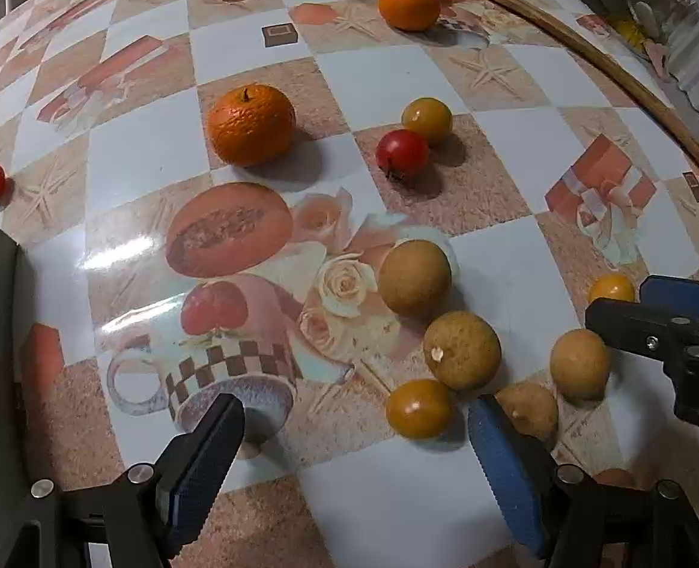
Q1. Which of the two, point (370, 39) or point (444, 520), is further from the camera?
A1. Of point (370, 39) and point (444, 520), the more remote from the camera is point (370, 39).

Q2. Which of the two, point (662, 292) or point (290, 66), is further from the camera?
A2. Of point (662, 292) and point (290, 66), the more remote from the camera is point (290, 66).

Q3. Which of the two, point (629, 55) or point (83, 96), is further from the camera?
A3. Of point (629, 55) and point (83, 96), the more remote from the camera is point (629, 55).

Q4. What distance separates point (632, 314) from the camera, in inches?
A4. From the viewpoint of this photo, point (632, 314) is 4.1 inches away.

